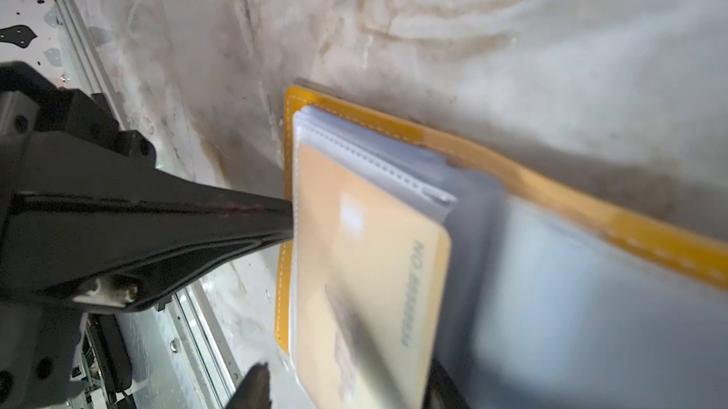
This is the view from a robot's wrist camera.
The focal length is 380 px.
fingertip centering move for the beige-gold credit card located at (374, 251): 0.8cm to the right; 3.1cm up
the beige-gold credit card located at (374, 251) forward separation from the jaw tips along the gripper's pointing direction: 1.0cm
